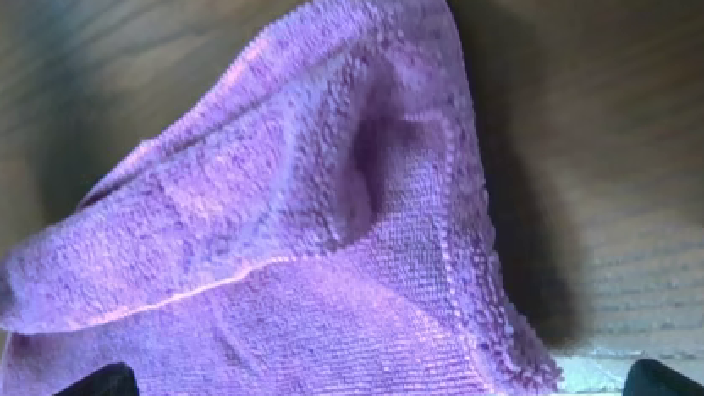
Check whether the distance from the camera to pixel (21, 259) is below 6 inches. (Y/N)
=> N
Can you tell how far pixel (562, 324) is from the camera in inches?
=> around 5.7 inches
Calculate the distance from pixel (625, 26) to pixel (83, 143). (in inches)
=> around 10.4 inches
